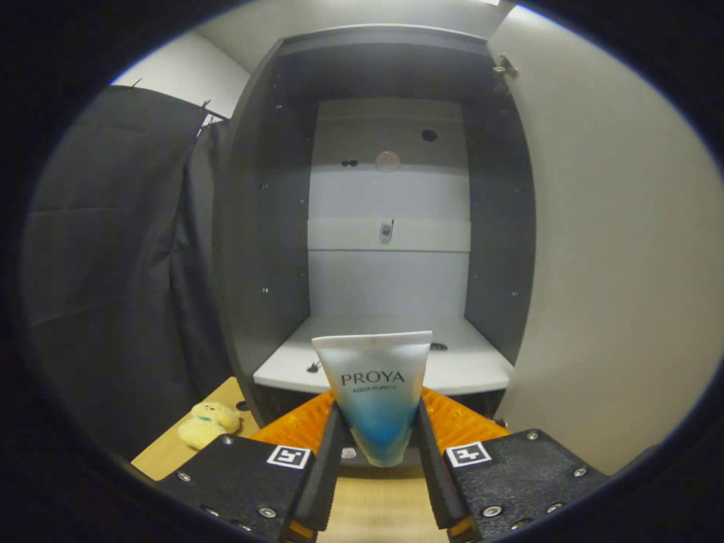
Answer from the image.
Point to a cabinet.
(385, 227)
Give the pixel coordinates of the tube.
(378, 391)
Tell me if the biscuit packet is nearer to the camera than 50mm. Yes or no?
can't see any biscuit packet
